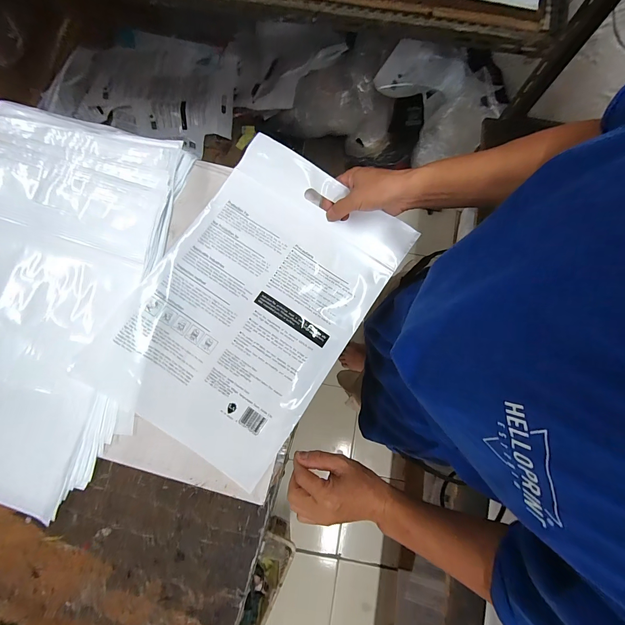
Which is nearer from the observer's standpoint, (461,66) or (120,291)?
(120,291)

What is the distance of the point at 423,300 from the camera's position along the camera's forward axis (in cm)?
34.5

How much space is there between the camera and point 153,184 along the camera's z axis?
1.424 feet

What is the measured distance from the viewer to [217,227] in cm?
47.6

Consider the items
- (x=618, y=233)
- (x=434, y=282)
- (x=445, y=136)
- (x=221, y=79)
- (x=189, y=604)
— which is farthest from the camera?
(x=221, y=79)

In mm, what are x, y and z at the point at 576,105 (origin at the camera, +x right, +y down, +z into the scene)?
(845, -664, 981)

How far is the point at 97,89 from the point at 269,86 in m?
0.861

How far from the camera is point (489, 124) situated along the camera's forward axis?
90.4cm

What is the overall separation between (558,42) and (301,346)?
0.889 metres

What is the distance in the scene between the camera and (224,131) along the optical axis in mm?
1445

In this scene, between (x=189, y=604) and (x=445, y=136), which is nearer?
(x=189, y=604)

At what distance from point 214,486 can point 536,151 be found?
574mm

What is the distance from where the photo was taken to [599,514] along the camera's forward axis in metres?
0.155

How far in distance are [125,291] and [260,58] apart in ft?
4.941

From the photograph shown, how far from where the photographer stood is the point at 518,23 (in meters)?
0.691

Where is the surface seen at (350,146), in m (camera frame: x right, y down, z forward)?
(0.162, -0.708, 1.310)

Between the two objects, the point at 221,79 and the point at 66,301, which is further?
the point at 221,79

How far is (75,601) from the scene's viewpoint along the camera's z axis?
41.0 cm

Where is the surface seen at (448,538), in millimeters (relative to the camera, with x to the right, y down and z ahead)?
(148, 246, 333)

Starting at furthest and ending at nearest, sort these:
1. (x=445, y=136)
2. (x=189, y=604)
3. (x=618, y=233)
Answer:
(x=445, y=136) > (x=189, y=604) > (x=618, y=233)

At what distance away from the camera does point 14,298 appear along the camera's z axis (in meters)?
0.442

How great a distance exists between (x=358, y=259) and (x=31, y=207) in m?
0.481

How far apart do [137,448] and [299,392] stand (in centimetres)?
24.0
